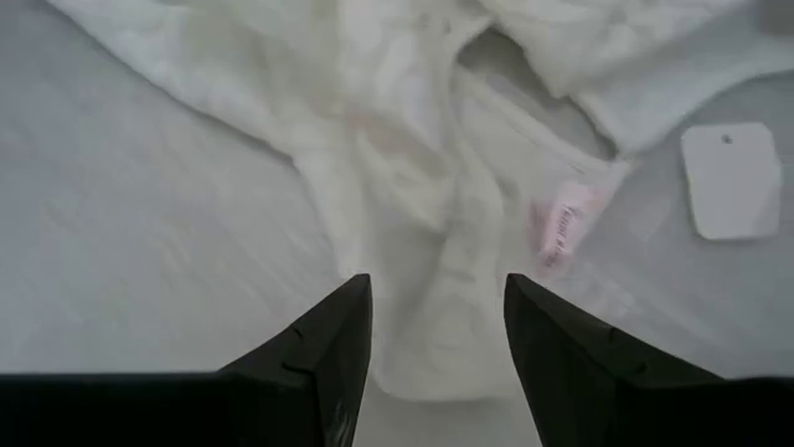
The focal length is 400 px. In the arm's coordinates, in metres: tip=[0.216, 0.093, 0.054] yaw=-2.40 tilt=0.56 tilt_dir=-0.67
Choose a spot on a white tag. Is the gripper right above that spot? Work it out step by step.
White tag: at (728, 180)
Going straight down, the gripper lands at: (438, 297)
Offset right in the picture ≈ 0.123 m
Offset up in the picture ≈ 0.049 m
Picture right, in the arm's axes = (cos(yaw), sin(yaw)) = (cos(-2.40), sin(-2.40)) = (-0.737, -0.675)
Picture up, in the arm's axes = (-sin(yaw), cos(yaw)) = (0.675, -0.737)
Move = offset right × picture right + offset up × picture up = 0.123 × (-0.737, -0.675) + 0.049 × (0.675, -0.737) = (-0.058, -0.119) m
Target = tip + move = (0.216, 0.093) + (-0.058, -0.119) = (0.158, -0.026) m
Length of the move = √((-0.058)² + (-0.119)²) = 0.132 m
Lined up (within 0.02 m)? 0.132 ≥ 0.02, so no
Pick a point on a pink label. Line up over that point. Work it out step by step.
Pink label: at (561, 232)
Going straight down, the gripper lands at: (438, 297)
Offset right in the picture ≈ 0.052 m
Offset up in the picture ≈ 0.027 m
Picture right, in the arm's axes = (cos(yaw), sin(yaw)) = (cos(-2.40), sin(-2.40)) = (-0.737, -0.675)
Picture up, in the arm's axes = (-sin(yaw), cos(yaw)) = (0.675, -0.737)
Move = offset right × picture right + offset up × picture up = 0.052 × (-0.737, -0.675) + 0.027 × (0.675, -0.737) = (-0.020, -0.055) m
Target = tip + move = (0.216, 0.093) + (-0.020, -0.055) = (0.196, 0.038) m
Length of the move = √((-0.020)² + (-0.055)²) = 0.059 m
Lined up before moving (within 0.02 m)? 0.059 ≥ 0.02, so no
